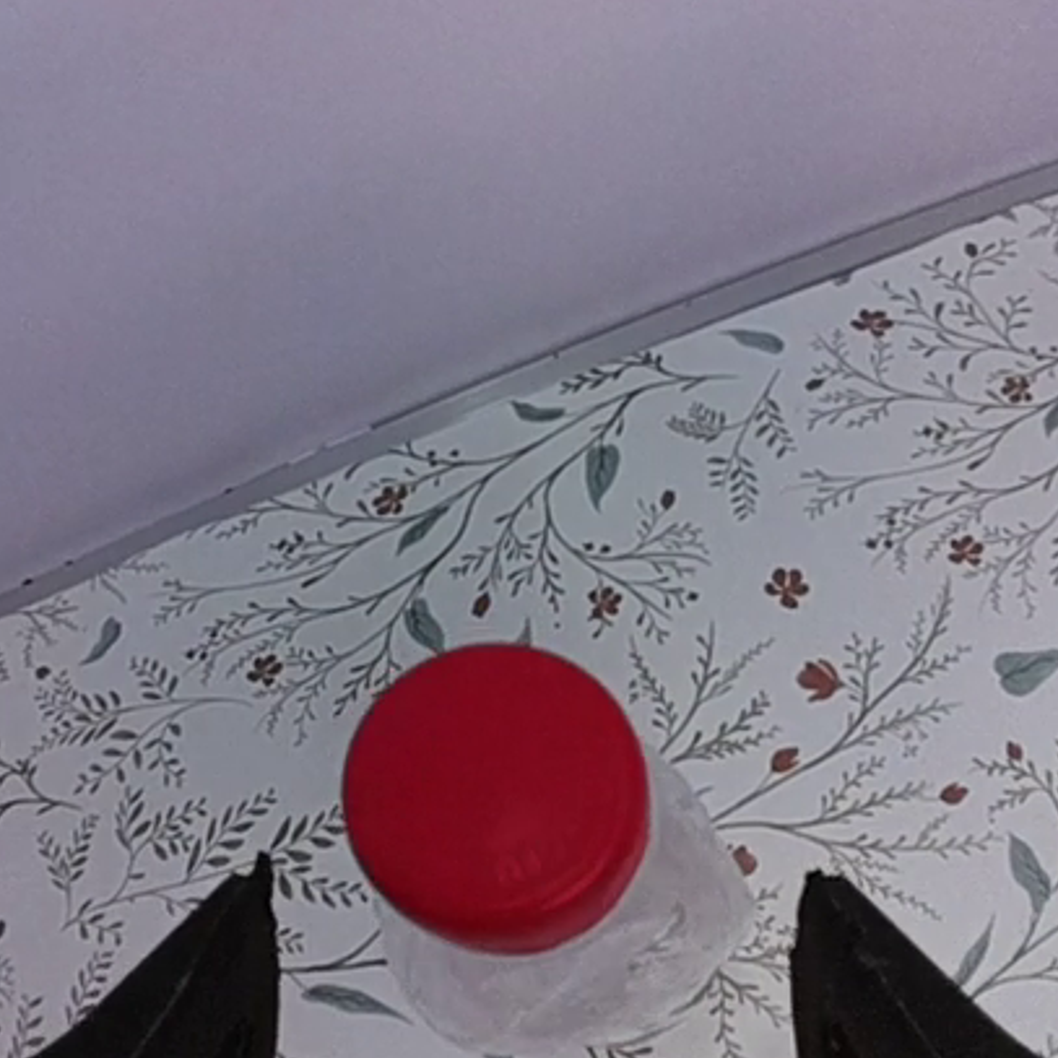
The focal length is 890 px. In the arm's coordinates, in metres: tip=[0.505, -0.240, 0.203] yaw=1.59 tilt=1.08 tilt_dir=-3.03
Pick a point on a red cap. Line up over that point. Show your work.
Red cap: at (497, 786)
Going straight down, the gripper lands at: (534, 924)
Offset right in the image ≈ 0.000 m
Offset up in the image ≈ 0.011 m
Image right, in the arm's axes = (cos(yaw), sin(yaw)) = (cos(1.59), sin(1.59)) = (-0.019, 1.000)
Image up, in the arm's axes = (-sin(yaw), cos(yaw)) = (-1.000, -0.019)
Move = offset right * image right + offset up * image up = 0.000 * (-0.019, 1.000) + 0.011 * (-1.000, -0.019) = (-0.011, 0.000) m
New position = tip + move = (0.505, -0.240) + (-0.011, 0.000) = (0.494, -0.240) m
Length of the move = sqrt((-0.011)^2 + 0.000^2) = 0.011 m
Lined up before moving (within 0.02 m)? 0.011 < 0.02, so yes
